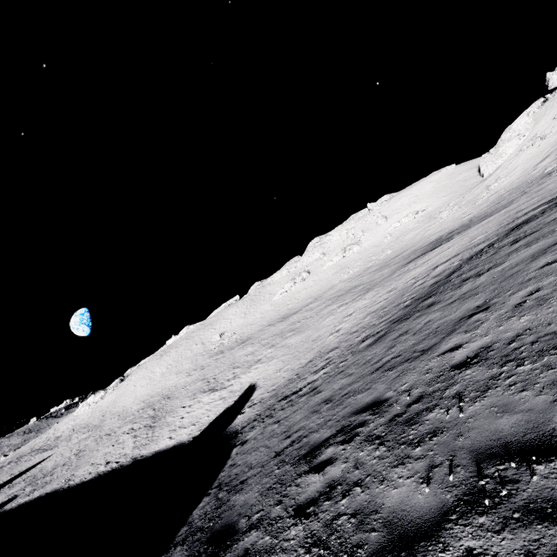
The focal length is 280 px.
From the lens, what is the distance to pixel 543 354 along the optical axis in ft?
14.2

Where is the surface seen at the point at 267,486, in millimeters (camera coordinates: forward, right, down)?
(6520, -255, 4879)

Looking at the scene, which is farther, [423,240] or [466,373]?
[423,240]

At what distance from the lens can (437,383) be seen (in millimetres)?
5715

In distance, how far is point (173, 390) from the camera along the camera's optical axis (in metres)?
49.7

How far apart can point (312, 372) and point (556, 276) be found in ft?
49.7

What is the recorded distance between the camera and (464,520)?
105 inches

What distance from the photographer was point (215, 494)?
916cm

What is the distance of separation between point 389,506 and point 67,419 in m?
101

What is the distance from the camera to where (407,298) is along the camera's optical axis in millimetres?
18250

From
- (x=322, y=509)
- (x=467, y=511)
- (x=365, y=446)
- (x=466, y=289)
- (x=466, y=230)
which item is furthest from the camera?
(x=466, y=230)

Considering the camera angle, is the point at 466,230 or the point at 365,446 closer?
the point at 365,446

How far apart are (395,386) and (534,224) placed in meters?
13.4

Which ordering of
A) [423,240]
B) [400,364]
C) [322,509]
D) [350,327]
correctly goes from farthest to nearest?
[423,240], [350,327], [400,364], [322,509]

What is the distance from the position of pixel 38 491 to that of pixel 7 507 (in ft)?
13.8

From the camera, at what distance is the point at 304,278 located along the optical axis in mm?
76000

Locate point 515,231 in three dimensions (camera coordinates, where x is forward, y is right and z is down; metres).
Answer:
(14.99, 12.77, -2.51)

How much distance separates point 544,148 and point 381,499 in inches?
2428

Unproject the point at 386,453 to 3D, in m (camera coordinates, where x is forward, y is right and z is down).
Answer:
(4.52, 1.76, 2.85)

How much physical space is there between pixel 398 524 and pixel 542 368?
3.01 metres

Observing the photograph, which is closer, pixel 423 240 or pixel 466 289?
pixel 466 289

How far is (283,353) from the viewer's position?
35031mm

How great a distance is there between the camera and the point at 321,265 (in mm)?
77562
